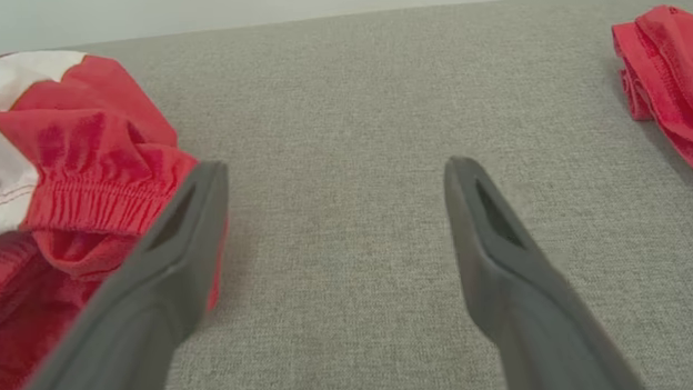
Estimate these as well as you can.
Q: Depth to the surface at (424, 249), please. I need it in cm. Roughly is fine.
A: approximately 23 centimeters
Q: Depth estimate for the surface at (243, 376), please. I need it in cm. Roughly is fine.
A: approximately 20 centimeters
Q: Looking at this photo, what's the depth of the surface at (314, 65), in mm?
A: approximately 377 millimeters
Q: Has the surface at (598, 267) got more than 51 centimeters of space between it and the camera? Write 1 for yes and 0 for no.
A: 0
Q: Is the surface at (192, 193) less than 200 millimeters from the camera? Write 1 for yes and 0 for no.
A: 1
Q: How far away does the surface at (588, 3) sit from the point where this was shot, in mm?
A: approximately 429 millimeters
